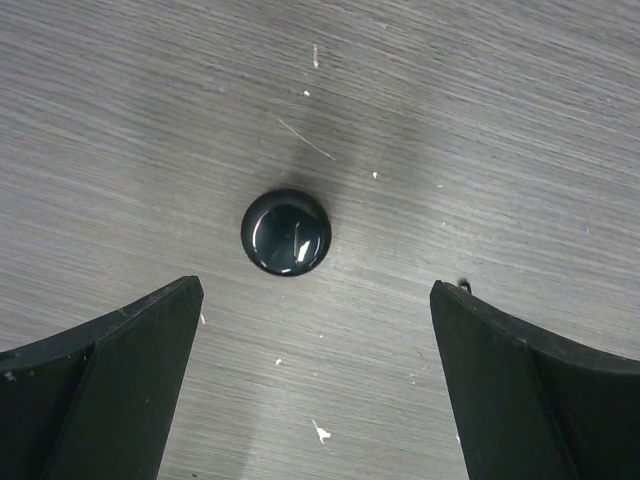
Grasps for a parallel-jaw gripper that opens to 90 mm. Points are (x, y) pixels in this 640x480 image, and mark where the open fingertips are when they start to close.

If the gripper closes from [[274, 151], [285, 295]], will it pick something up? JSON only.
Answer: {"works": true}

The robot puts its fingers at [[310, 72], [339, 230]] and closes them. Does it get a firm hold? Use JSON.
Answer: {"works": false, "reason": "finger_hits_object"}

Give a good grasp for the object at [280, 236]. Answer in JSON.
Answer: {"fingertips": [[225, 211], [349, 244]]}

